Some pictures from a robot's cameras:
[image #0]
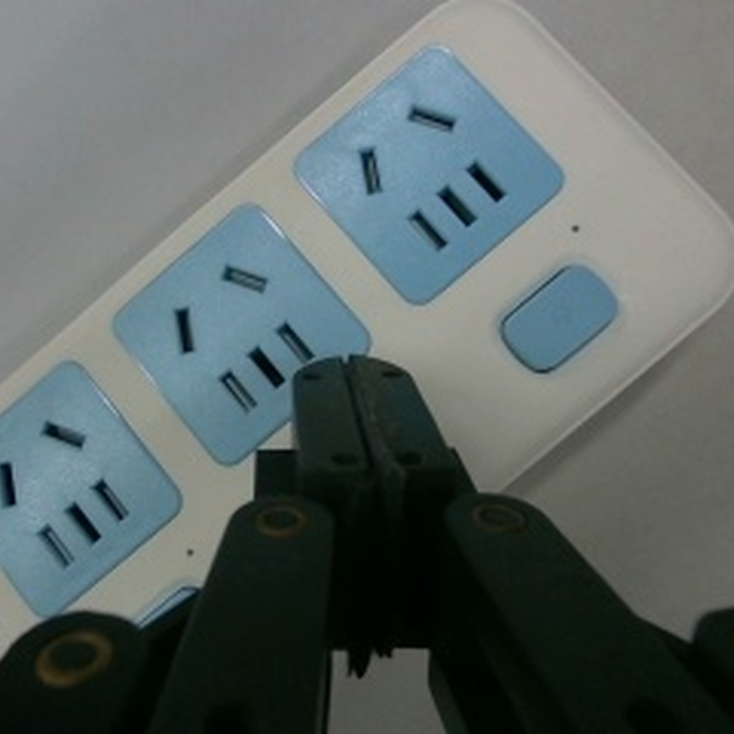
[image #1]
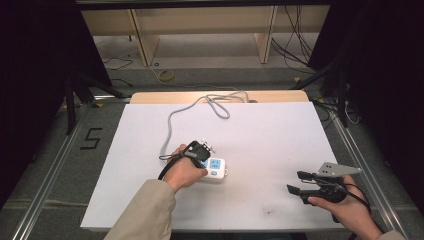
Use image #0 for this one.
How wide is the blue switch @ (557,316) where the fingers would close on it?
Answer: 1.2 centimetres
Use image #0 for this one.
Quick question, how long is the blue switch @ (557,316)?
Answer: 1.8 centimetres
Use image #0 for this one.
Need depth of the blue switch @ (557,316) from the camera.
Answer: 10.8 centimetres
